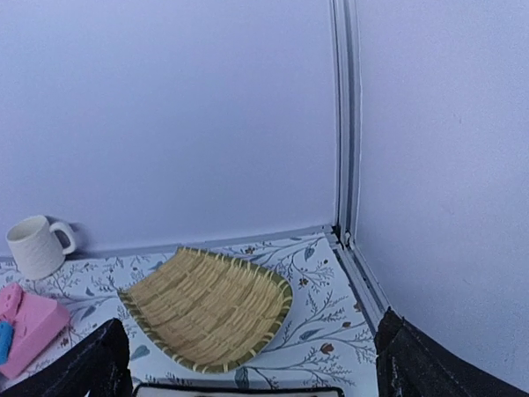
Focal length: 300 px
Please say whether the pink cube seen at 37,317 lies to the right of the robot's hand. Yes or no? no
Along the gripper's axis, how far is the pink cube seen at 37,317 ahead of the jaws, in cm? 13.7 centimeters
